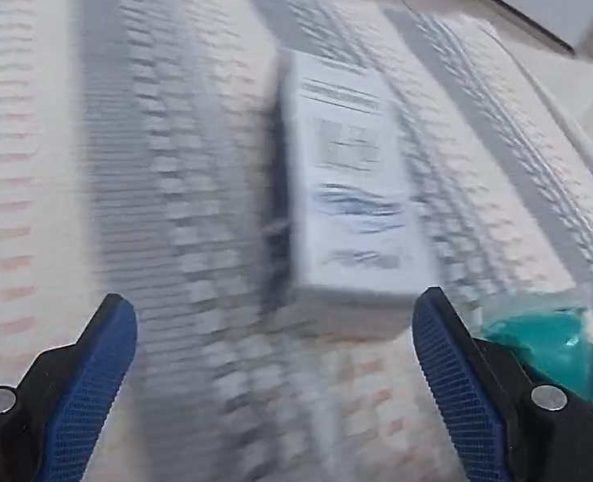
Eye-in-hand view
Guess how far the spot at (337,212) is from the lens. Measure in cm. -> It's 16.3 centimetres away.
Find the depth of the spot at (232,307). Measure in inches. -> Roughly 6.8 inches from the viewpoint.
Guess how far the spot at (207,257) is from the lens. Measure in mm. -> Close to 181 millimetres.
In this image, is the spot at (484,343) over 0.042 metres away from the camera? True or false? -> true
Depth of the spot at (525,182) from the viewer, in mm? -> About 286 millimetres from the camera.
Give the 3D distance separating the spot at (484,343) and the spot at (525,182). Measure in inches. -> Around 8.8 inches, point to point.
